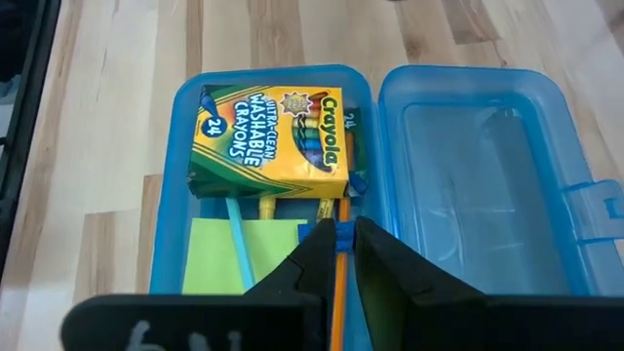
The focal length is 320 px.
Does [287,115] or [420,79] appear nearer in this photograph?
[287,115]

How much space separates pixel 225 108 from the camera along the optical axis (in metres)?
0.200

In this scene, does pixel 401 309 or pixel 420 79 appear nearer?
pixel 401 309

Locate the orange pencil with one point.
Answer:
(338,293)

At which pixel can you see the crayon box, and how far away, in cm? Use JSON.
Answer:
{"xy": [274, 142], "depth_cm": 19.1}

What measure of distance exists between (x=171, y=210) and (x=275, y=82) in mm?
122

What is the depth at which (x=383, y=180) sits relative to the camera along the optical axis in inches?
8.62

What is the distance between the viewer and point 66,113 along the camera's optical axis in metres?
0.267

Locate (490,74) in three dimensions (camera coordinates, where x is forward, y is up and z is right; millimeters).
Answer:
(246, 80, 138)

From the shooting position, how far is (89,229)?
0.762 feet

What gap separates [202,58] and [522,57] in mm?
275

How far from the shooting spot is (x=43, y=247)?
0.229m

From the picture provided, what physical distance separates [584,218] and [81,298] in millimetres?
351

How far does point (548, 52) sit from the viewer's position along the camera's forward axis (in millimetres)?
262

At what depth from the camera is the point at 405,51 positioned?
270mm

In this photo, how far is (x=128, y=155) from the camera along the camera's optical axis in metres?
0.251

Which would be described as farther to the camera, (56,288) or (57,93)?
(57,93)

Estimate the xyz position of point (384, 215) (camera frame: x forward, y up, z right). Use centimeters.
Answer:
(21.1, -2.6, 4.6)

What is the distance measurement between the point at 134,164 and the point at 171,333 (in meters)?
0.250
